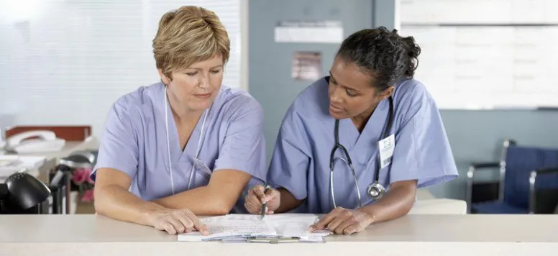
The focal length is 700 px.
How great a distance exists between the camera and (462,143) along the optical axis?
15.9 feet

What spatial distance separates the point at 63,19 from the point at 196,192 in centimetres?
304

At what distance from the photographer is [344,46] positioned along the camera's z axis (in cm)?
183

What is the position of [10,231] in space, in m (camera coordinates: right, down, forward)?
(-0.55, 0.21, 1.45)

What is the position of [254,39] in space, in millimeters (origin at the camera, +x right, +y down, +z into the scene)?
(-168, -600, 4762)

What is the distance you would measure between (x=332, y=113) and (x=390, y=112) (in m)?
0.18

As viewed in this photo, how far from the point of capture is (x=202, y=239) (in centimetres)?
141

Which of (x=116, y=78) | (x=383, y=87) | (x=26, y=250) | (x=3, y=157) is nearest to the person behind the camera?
(x=26, y=250)

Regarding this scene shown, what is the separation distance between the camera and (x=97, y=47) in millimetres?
4535

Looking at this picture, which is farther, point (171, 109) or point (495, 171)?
point (495, 171)

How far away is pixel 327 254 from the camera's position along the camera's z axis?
4.62 ft

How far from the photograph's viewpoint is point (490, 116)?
4812 mm

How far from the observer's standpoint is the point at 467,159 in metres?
4.86

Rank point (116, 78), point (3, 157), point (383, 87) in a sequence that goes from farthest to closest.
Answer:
1. point (116, 78)
2. point (3, 157)
3. point (383, 87)

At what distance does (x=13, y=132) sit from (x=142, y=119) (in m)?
2.88

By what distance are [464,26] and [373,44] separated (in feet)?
10.3

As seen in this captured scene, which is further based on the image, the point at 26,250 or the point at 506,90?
the point at 506,90

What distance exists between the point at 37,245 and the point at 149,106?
2.15 feet

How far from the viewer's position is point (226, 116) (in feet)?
6.39

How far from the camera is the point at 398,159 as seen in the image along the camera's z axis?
1.88 metres

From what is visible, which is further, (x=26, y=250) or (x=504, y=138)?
(x=504, y=138)

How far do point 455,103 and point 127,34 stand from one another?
223 centimetres

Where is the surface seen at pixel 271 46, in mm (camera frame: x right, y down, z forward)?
(-51, -553, 4777)
